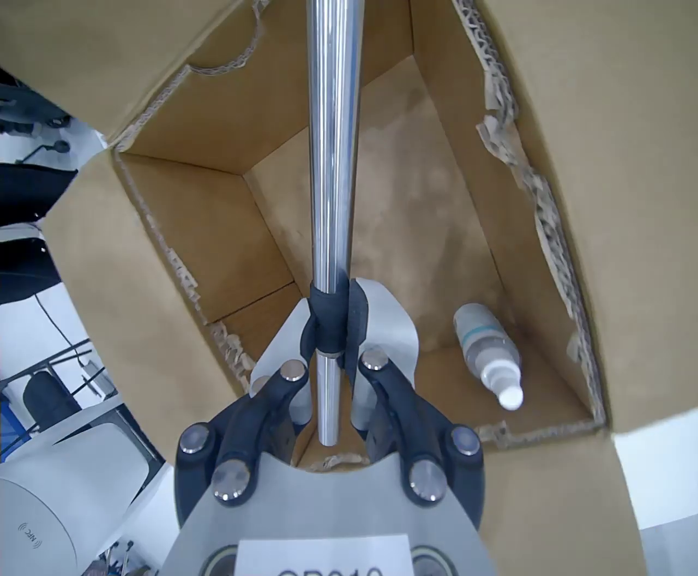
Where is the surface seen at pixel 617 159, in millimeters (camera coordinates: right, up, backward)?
(128, 57, -109)

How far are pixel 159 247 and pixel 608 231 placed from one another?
276mm

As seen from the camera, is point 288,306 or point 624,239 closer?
point 624,239

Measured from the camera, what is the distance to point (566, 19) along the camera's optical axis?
0.327 ft

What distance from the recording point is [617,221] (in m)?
0.12

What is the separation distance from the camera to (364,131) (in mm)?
278

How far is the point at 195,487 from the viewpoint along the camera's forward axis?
62mm

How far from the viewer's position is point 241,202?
0.30 m

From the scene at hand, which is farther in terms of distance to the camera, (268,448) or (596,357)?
(596,357)

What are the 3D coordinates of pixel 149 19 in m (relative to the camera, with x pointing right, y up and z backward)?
(-0.121, 0.167, -0.148)

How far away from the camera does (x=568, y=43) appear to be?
0.10 meters

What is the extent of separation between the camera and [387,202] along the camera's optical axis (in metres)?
0.29

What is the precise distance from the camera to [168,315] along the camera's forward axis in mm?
204

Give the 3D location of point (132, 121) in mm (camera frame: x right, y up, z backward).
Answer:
(-148, 115, -177)

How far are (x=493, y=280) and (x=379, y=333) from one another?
0.800ft

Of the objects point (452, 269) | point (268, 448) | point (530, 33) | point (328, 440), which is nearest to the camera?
point (268, 448)

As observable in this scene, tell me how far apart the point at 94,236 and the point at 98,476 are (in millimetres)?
509

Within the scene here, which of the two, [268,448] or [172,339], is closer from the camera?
[268,448]

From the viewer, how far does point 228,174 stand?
30.0 centimetres

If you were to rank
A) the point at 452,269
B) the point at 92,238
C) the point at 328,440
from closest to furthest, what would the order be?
the point at 328,440 < the point at 92,238 < the point at 452,269

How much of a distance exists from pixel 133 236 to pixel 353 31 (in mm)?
206

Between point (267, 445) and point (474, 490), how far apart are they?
53 mm

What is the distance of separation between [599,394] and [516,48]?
18.5cm
